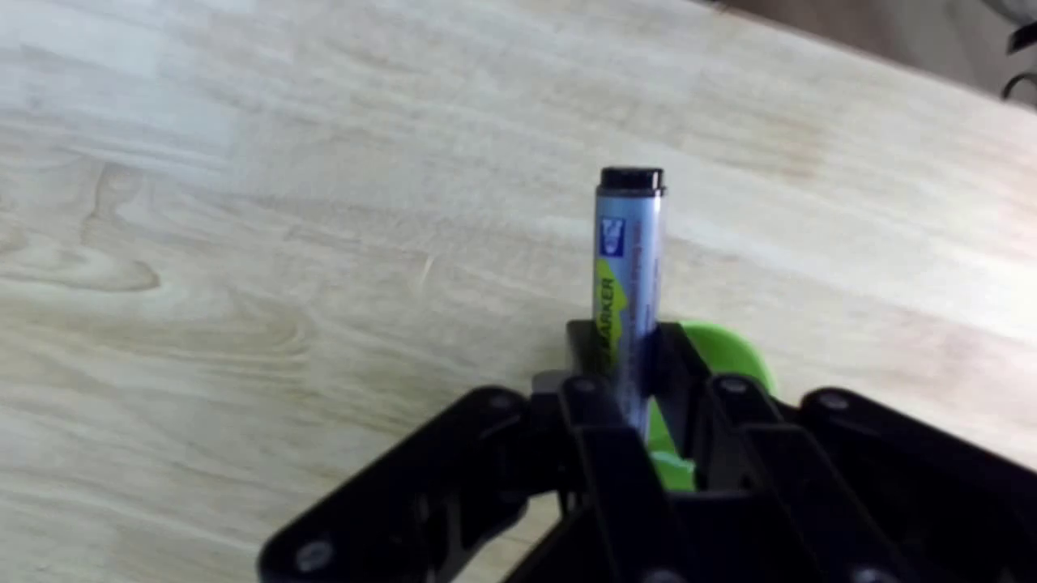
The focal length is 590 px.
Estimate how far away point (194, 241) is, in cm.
35.0
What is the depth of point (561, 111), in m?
0.358
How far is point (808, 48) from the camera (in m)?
0.364
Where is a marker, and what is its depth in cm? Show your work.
Pixel: (628, 201)
Edge pixels: (593, 300), (658, 303)
Size in pixels = sqrt((658 - 593)**2 + (303 - 300)**2) = 65 px
True size ~ 1.7 cm
Depth = focal length * true size / size in pixels = 590 * 1.7 / 65 = 15.4 cm
